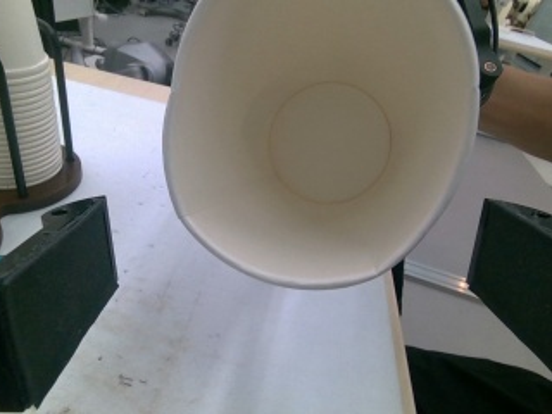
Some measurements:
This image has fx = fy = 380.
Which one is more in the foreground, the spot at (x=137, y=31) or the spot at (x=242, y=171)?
The spot at (x=242, y=171).

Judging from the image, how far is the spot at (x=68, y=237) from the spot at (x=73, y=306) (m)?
Around 0.014 m.

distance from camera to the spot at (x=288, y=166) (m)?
Around 0.151 m.

